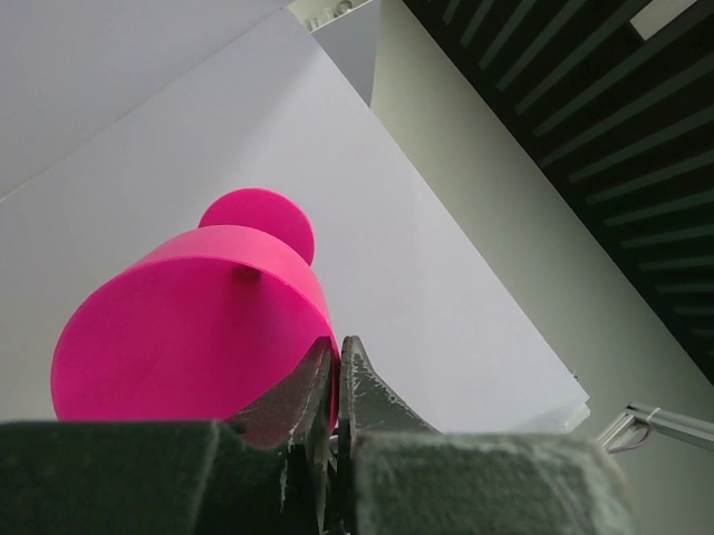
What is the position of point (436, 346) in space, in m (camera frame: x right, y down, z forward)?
(0.148, 0.150, 0.869)

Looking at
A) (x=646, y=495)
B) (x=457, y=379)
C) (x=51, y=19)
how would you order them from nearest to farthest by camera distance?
1. (x=51, y=19)
2. (x=457, y=379)
3. (x=646, y=495)

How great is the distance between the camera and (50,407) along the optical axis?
730mm

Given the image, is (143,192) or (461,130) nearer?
(143,192)

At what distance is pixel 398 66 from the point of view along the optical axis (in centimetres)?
235.7

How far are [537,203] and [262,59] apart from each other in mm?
1927

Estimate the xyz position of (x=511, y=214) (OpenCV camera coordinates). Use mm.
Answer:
(803, -306, 2338)

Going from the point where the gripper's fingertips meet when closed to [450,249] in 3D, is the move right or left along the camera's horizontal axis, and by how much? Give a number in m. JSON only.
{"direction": "right", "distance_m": 0.187}

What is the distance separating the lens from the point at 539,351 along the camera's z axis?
910mm

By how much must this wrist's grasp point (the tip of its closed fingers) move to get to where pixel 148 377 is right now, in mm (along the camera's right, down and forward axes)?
(-72, 15, 14)

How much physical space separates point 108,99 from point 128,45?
0.112 m

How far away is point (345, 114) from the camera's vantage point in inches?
33.85

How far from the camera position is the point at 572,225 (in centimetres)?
240.4

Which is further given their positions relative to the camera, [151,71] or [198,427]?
[151,71]

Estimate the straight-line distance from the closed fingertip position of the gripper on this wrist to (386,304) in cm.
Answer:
71.2

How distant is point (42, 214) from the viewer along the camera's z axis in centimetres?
77.1

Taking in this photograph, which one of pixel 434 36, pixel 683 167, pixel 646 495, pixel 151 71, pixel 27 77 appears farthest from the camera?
pixel 434 36

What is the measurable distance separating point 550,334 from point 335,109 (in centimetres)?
187.1

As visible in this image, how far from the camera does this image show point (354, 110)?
0.863 metres

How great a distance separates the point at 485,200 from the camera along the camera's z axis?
2.323m

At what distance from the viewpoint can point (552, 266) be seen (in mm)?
2334

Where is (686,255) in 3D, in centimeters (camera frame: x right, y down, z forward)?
(155.0, -7.4, 205.2)

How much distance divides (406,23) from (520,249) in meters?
1.404

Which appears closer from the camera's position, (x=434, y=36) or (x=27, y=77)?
(x=27, y=77)

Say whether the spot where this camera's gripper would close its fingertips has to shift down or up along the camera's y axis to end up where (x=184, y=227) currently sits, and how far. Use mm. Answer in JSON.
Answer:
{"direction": "up", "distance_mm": 105}

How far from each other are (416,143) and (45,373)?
1.964 m

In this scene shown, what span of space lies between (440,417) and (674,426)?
0.392 m
